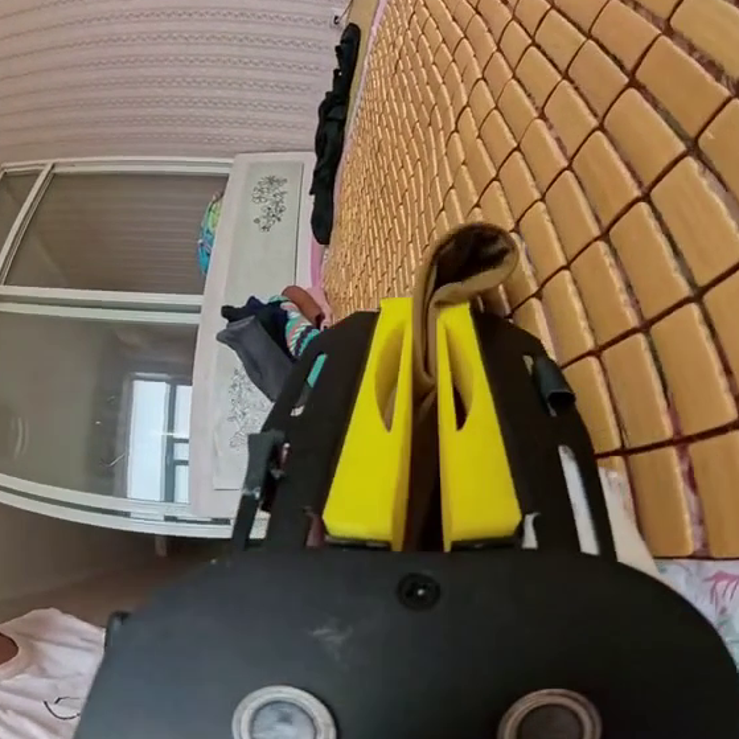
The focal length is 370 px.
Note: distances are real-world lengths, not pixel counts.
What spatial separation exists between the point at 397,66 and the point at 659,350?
1.636 feet

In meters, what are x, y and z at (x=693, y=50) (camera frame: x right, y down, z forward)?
(0.097, -0.093, 0.055)

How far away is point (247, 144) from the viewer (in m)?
1.79

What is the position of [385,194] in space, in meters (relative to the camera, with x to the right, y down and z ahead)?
(0.017, -0.233, 0.464)

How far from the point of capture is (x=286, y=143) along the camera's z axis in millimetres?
1807

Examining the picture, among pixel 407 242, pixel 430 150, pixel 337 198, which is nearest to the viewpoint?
pixel 430 150

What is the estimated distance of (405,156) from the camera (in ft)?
1.24

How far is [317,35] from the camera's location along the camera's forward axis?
4.022 feet

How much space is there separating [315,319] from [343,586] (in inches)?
40.15

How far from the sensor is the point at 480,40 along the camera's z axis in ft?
0.60

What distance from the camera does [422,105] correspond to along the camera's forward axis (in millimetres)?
307

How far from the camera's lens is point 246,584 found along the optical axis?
5.2 cm

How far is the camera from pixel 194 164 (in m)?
1.83

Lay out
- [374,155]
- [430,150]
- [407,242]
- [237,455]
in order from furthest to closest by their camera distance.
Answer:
[237,455] → [374,155] → [407,242] → [430,150]

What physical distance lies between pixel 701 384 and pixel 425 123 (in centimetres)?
33.5

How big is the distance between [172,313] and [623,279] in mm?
1836

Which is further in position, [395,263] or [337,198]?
[337,198]

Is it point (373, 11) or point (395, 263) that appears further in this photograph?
point (373, 11)

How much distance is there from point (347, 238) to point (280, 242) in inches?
40.17

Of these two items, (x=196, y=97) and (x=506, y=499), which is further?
(x=196, y=97)

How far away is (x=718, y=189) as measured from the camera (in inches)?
2.55

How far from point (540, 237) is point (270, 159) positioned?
208.1cm

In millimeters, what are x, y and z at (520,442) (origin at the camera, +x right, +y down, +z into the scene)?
(30, 16, 72)
